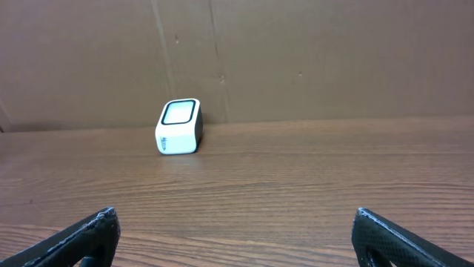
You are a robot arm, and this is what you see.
1. State the lateral offset of the small white box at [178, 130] with respect to the gripper tips. Round it.
Left 12 cm.
2. How far should I advance the hand so its fingertips are level with the small white box? Round it.
Roughly 40 cm.
